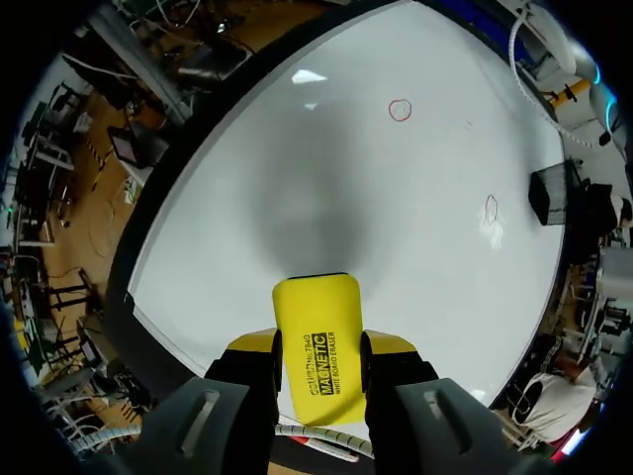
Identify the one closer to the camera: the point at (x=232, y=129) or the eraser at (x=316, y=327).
the eraser at (x=316, y=327)
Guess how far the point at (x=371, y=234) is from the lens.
18.7 cm
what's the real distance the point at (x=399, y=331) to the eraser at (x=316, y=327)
12.8 cm
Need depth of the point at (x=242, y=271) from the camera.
18.1 cm
